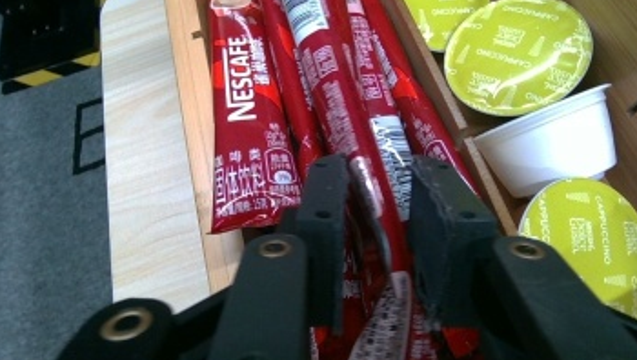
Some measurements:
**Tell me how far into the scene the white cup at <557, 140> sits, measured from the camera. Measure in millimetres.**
126 mm from the camera.

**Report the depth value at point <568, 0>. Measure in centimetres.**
About 14 cm.

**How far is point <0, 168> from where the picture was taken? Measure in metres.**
Somewhere near 1.07 m.

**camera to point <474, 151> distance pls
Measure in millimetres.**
It's roughly 108 mm from the lens.

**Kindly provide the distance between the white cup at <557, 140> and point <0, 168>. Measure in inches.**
roughly 51 in

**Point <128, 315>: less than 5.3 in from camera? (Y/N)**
Y

